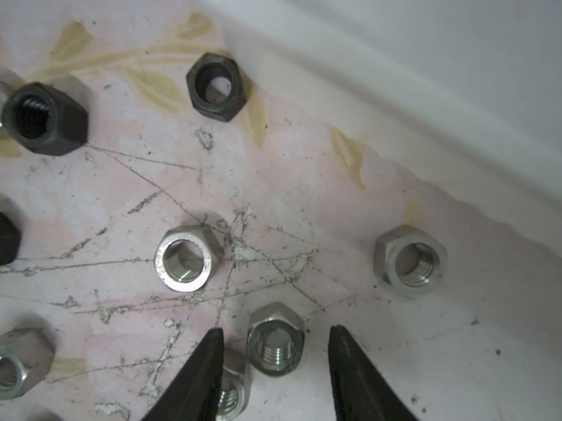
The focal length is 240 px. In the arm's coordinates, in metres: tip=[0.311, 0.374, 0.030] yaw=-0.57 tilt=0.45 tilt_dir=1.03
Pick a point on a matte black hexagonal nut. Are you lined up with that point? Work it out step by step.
Matte black hexagonal nut: pixel (44, 117)
Where the gripper would land: (275, 334)
Gap right in the image ≈ -0.100 m
Gap up in the image ≈ 0.086 m
Image right, in the arm's axes = (cos(yaw), sin(yaw)) = (cos(-0.57), sin(-0.57)) = (0.842, -0.540)
Image up, in the arm's axes = (-sin(yaw), cos(yaw)) = (0.540, 0.842)
Move = gap right · image right + gap up · image up = -0.100 · (0.842, -0.540) + 0.086 · (0.540, 0.842) = (-0.038, 0.126) m
Target = tip + move = (0.311, 0.374) + (-0.038, 0.126) = (0.273, 0.500) m
Distance to move = √((-0.038)² + 0.126²) = 0.132 m
Lined up (within 0.02 m)? 0.132 ≥ 0.02, so no
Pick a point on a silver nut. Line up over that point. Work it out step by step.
Silver nut: pixel (189, 253)
Where the gripper would land: (275, 334)
Gap right in the image ≈ -0.039 m
Gap up in the image ≈ 0.031 m
Image right, in the arm's axes = (cos(yaw), sin(yaw)) = (cos(-0.57), sin(-0.57)) = (0.842, -0.540)
Image up, in the arm's axes = (-sin(yaw), cos(yaw)) = (0.540, 0.842)
Move = gap right · image right + gap up · image up = -0.039 · (0.842, -0.540) + 0.031 · (0.540, 0.842) = (-0.016, 0.047) m
Target = tip + move = (0.311, 0.374) + (-0.016, 0.047) = (0.295, 0.421) m
Distance to move = √((-0.016)² + 0.047²) = 0.050 m
Lined up before moving (within 0.02 m)? 0.050 ≥ 0.02, so no
